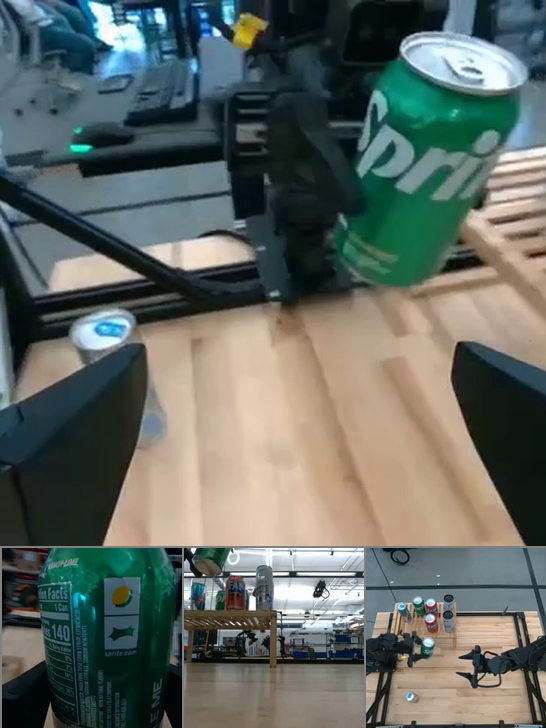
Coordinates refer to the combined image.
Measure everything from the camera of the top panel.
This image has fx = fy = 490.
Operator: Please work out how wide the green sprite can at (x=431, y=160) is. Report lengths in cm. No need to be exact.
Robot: About 6cm, judging by the image.
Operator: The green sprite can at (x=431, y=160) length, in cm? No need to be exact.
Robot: I'd put the green sprite can at (x=431, y=160) at 13cm.
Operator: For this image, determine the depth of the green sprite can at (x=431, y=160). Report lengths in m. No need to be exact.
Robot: About 0.22m from the camera.
